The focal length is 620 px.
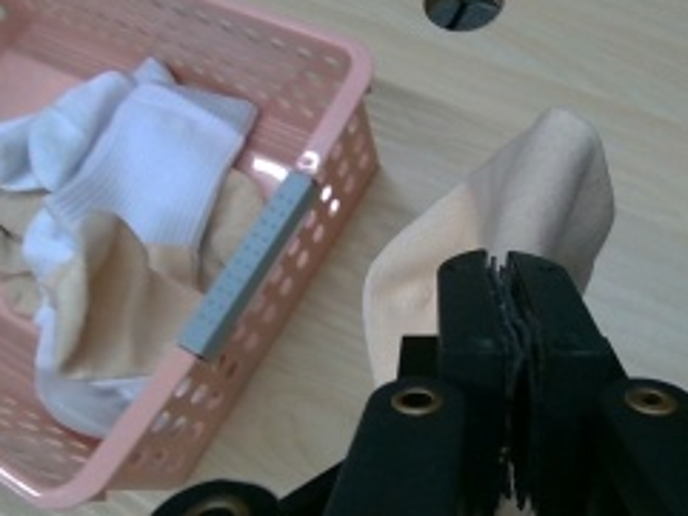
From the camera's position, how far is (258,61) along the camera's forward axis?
32.0 centimetres

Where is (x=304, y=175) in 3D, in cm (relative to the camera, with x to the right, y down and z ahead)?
(-1.4, -3.2, 24.6)

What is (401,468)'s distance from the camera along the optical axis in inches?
2.38

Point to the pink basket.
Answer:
[329, 195]

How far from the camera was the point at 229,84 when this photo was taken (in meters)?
0.359

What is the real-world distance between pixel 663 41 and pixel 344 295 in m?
0.230

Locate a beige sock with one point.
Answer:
[509,229]

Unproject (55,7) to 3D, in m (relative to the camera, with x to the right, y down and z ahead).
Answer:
(-0.169, -0.150, 0.402)

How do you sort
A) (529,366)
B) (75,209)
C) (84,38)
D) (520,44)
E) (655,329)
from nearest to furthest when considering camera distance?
1. (529,366)
2. (655,329)
3. (75,209)
4. (520,44)
5. (84,38)

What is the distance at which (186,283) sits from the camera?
0.312m

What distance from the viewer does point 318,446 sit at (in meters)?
0.286

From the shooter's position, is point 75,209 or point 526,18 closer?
point 75,209

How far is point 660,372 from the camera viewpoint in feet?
0.853

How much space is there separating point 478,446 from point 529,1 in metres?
0.349

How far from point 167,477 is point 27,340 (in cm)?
11.8

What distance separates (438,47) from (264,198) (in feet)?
0.445

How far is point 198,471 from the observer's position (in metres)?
0.295

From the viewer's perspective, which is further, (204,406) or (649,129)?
(649,129)

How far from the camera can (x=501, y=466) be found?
80mm
